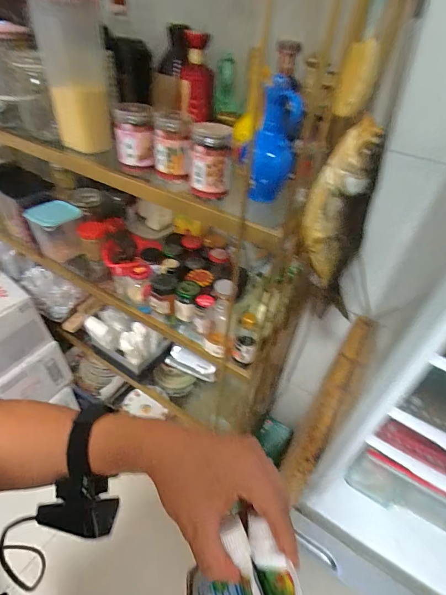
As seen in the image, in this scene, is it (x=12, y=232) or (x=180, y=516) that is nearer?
(x=180, y=516)

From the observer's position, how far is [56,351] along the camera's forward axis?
1.26 m

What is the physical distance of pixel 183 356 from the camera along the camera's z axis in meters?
1.17

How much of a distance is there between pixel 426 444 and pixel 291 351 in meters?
0.55

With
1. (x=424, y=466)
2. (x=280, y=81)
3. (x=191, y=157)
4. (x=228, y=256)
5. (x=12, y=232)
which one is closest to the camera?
(x=280, y=81)

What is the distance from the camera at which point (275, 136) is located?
1.772ft

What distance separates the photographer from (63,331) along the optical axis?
1247 millimetres

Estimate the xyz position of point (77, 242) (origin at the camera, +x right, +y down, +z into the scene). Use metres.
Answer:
(-0.462, -0.174, 1.019)

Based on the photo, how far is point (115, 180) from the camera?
63.2 cm

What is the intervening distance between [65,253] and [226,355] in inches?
25.85

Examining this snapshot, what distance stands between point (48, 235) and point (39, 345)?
1.389 ft

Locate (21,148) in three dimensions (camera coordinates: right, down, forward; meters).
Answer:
(-0.463, -0.343, 0.740)

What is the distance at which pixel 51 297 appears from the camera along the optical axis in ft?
4.18

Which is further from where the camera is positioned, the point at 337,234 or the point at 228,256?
the point at 228,256

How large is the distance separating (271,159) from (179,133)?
17.1cm

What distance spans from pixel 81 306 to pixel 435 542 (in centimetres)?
119.3

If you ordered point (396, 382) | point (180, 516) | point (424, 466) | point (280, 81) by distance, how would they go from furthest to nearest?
1. point (424, 466)
2. point (280, 81)
3. point (396, 382)
4. point (180, 516)

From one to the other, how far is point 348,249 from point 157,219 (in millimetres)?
678

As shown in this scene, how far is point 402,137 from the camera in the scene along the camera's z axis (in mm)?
745

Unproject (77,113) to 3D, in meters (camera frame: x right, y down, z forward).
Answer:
(-0.316, -0.400, 0.700)

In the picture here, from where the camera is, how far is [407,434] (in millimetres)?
639

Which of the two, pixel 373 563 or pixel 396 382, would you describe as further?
pixel 373 563

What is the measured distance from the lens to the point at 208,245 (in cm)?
94.0
